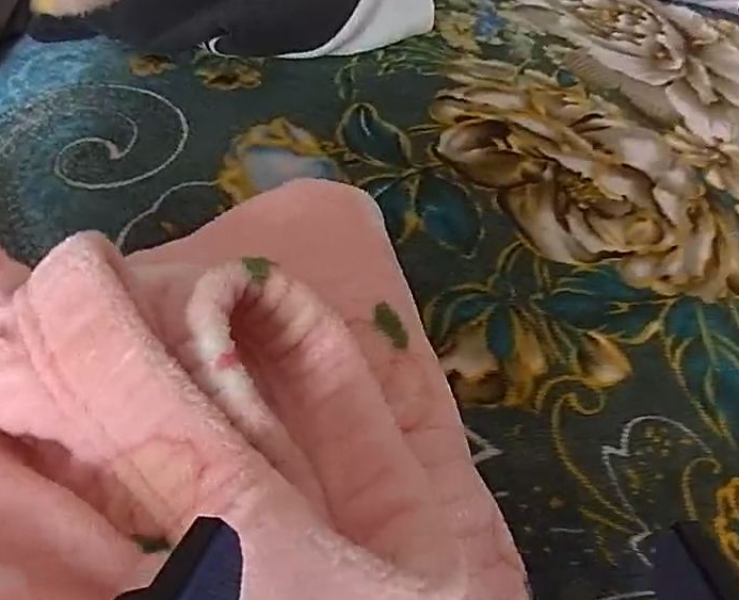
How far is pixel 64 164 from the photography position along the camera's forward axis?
1.086 feet

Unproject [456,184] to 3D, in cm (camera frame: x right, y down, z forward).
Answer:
(4.8, -6.4, 35.7)

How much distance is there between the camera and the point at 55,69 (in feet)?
1.239

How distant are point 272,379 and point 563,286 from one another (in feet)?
0.611

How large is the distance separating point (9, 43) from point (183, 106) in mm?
162

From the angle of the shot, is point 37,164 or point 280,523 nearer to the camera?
point 280,523

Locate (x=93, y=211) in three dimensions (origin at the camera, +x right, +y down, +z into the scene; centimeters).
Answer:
(-14.2, -4.7, 31.4)

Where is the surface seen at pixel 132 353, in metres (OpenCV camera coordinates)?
(-0.065, 0.014, 0.170)

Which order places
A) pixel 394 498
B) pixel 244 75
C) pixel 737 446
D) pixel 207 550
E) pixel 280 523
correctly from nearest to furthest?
1. pixel 207 550
2. pixel 280 523
3. pixel 394 498
4. pixel 737 446
5. pixel 244 75

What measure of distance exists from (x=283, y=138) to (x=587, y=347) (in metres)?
0.201

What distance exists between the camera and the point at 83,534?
0.161 meters

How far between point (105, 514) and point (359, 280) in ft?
0.387

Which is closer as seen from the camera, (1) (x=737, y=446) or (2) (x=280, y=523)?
(2) (x=280, y=523)

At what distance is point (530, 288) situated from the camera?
12.72 inches

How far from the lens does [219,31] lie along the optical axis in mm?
343

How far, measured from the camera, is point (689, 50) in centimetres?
51.8

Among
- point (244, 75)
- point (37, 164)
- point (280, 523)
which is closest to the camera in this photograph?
point (280, 523)

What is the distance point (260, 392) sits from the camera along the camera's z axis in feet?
0.639

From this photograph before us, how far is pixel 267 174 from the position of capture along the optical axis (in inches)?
13.54

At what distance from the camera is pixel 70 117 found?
0.353 meters

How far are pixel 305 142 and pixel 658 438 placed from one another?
244mm

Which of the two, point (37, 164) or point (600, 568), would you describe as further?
point (37, 164)

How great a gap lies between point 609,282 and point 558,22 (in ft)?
0.913
